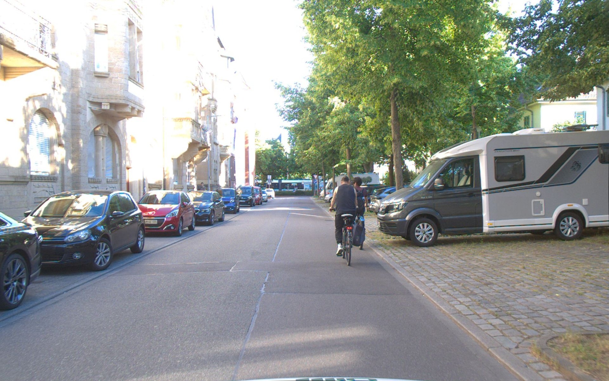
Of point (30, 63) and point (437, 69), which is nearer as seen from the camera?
point (30, 63)

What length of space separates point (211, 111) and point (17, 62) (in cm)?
3216

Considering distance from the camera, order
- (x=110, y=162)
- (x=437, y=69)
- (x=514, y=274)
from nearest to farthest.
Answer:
(x=514, y=274), (x=437, y=69), (x=110, y=162)

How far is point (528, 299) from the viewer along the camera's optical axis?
22.3 ft

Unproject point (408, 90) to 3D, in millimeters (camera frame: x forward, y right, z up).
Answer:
(14822, 2874, 2681)

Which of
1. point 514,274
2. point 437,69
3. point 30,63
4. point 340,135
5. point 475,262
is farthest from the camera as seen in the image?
point 340,135

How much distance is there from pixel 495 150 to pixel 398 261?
3.99 meters

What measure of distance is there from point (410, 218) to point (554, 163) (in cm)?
381

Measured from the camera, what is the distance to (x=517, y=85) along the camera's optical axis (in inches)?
954

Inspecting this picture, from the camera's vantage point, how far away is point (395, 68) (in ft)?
47.8

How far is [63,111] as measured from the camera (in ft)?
54.8

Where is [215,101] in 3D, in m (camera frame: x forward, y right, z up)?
(44.30, -8.11, 7.06)

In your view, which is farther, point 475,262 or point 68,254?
point 475,262

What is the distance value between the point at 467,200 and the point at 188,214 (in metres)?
9.84

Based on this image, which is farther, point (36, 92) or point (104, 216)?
point (36, 92)

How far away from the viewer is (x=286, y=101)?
2809cm

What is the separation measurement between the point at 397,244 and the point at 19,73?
1053cm

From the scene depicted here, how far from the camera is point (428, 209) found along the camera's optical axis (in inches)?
503

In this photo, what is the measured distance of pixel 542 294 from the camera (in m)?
7.00

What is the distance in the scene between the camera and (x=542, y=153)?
12756 mm

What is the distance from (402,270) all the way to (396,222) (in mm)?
3453

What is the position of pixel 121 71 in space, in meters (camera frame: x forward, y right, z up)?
(18.48, -6.76, 3.99)

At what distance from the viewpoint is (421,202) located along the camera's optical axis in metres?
12.8
